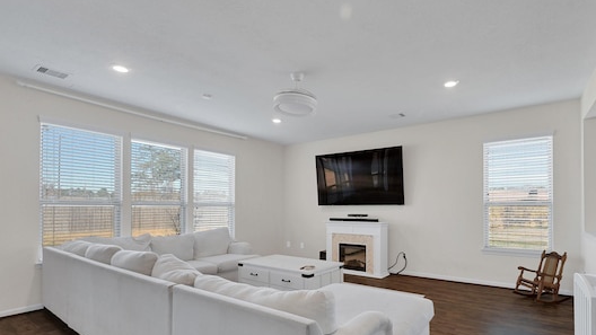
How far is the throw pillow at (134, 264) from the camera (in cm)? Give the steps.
Opposite edges: (114, 254), (154, 265)
True span ≈ 30.9 cm
Span in pixels = √((154 − 114)² + (265 − 254)²) = 41 px
Focal length ≈ 300 px
Depth = focal length × true span / span in pixels = 300 × 30.9 / 41 = 226.1 cm
